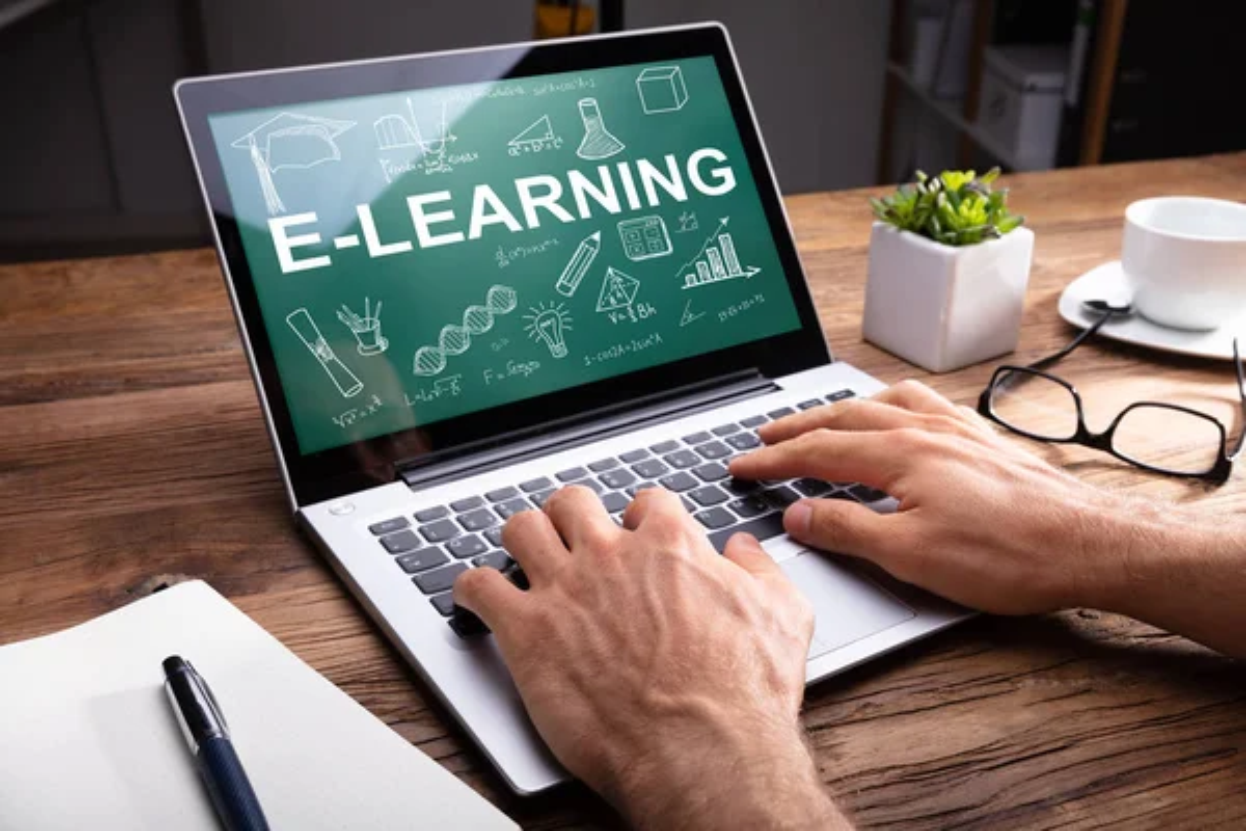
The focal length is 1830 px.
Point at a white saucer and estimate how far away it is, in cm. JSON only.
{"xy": [1139, 325], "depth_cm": 109.0}
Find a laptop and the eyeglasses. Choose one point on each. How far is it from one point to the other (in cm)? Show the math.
Laptop: pixel (524, 325), depth ≈ 94.6 cm
Eyeglasses: pixel (1126, 433), depth ≈ 98.5 cm
Difference in the image plane ≈ 32.7 cm
Depth difference = 98.5 − 94.6 = 3.9 cm
Distance = √(difference in the image plane² + depth difference²) = √(32.7² + 3.9²) = 32.9 cm
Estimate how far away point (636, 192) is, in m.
0.99
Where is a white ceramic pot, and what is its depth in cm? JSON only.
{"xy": [945, 298], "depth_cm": 102.4}
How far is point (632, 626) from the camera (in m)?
0.76
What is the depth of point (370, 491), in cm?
88.7
